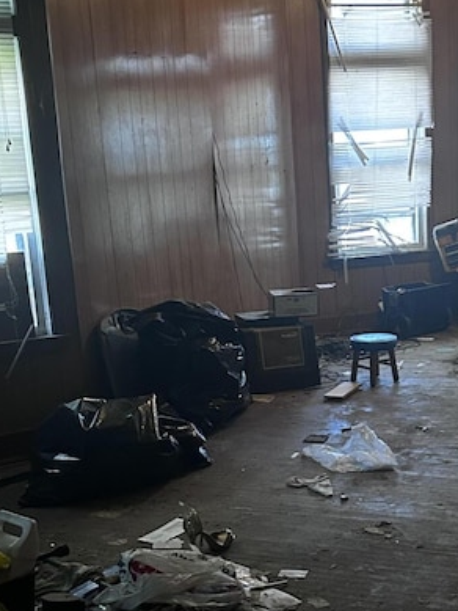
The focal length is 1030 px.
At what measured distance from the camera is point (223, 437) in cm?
550

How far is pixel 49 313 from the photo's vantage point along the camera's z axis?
555cm

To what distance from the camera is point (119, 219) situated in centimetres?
598

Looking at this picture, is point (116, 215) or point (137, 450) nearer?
point (137, 450)

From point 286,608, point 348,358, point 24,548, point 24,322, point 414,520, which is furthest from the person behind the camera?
point 348,358

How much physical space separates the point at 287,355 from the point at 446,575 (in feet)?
10.8

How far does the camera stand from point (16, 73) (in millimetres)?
5428

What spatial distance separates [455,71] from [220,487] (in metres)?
5.31

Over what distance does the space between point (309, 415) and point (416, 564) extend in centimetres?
235

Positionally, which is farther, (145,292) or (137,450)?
(145,292)

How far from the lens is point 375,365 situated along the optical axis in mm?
6585

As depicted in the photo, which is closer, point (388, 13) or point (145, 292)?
point (145, 292)

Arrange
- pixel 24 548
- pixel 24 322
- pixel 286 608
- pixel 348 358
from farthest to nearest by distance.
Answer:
pixel 348 358 → pixel 24 322 → pixel 286 608 → pixel 24 548

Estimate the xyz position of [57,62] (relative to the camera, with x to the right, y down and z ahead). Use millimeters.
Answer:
(-859, -1216, 5495)

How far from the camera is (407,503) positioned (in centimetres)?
419

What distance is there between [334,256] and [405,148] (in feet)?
3.59

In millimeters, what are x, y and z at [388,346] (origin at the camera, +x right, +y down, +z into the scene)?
(990, 252, 6386)

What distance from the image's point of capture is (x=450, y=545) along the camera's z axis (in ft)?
12.1

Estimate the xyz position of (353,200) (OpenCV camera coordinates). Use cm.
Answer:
(102, -85, 854)

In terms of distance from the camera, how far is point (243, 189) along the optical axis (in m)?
7.37

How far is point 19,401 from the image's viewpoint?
545cm

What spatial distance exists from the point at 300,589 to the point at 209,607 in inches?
18.3

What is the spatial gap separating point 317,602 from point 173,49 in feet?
13.6
